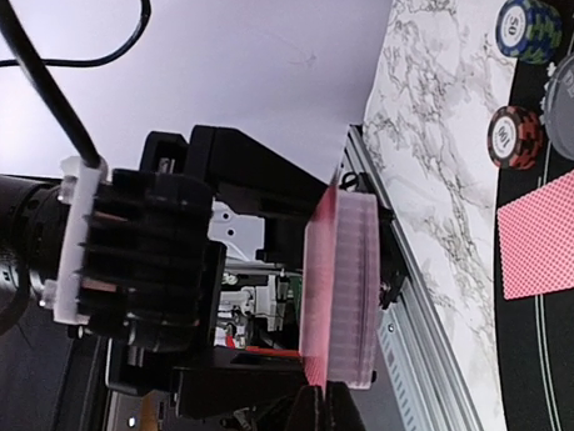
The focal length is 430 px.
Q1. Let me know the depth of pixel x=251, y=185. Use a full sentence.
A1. By my estimate, pixel x=251, y=185 is 16.1 centimeters from the camera.

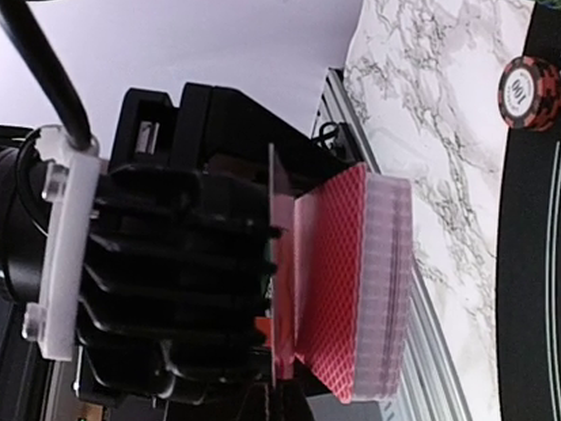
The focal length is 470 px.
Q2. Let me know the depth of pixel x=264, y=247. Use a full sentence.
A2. By my estimate, pixel x=264, y=247 is 6.6 centimeters from the camera.

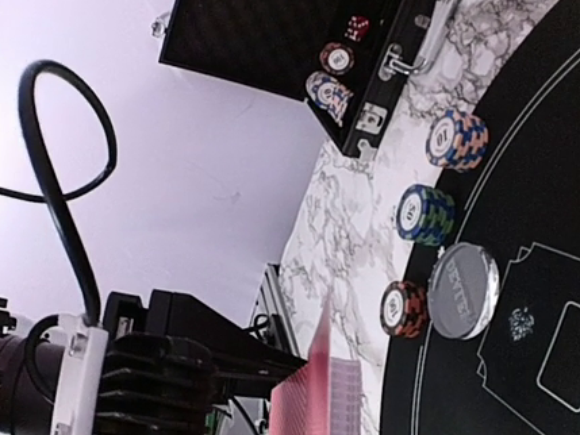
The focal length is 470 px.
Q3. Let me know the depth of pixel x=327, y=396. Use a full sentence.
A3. By my estimate, pixel x=327, y=396 is 16.2 centimeters from the camera.

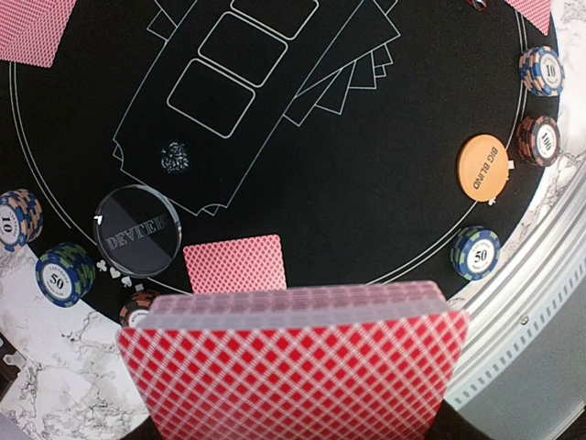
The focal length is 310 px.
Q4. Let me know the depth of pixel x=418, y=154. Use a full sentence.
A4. By my estimate, pixel x=418, y=154 is 18.9 centimeters from the camera.

